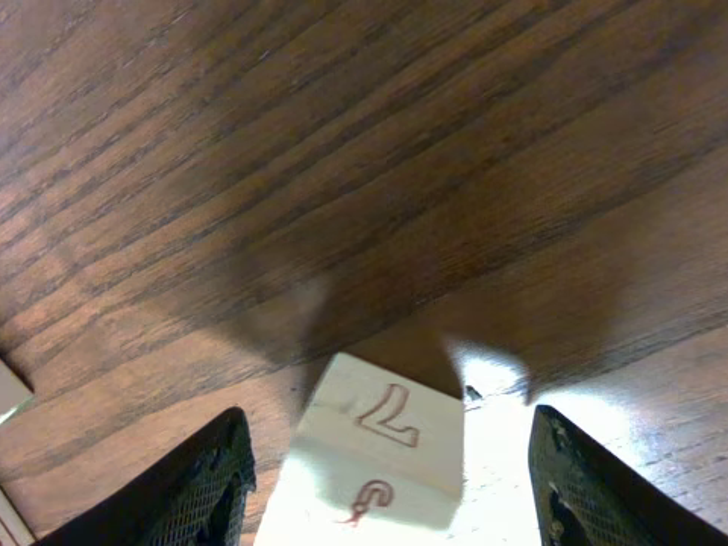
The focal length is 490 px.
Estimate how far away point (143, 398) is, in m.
0.123
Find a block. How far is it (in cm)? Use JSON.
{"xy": [367, 487], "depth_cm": 8.1}
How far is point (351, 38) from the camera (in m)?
0.090
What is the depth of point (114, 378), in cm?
12.3
